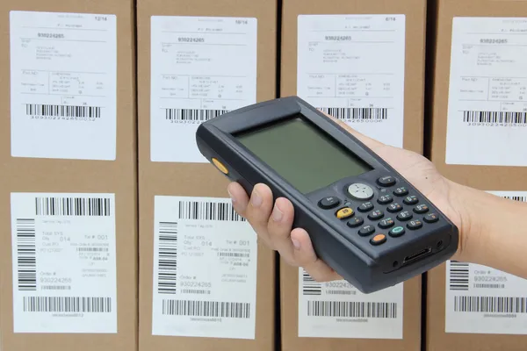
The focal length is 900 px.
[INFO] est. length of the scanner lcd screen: 10.2 centimetres
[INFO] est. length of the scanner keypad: 8.5 centimetres
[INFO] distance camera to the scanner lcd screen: 68.5 centimetres
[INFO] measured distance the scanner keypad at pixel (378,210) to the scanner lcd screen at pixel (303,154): 7.7 centimetres
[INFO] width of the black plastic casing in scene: 7.2 centimetres
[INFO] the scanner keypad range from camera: 64.3 centimetres
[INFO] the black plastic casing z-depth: 63.2 centimetres
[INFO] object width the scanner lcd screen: 4.7 centimetres
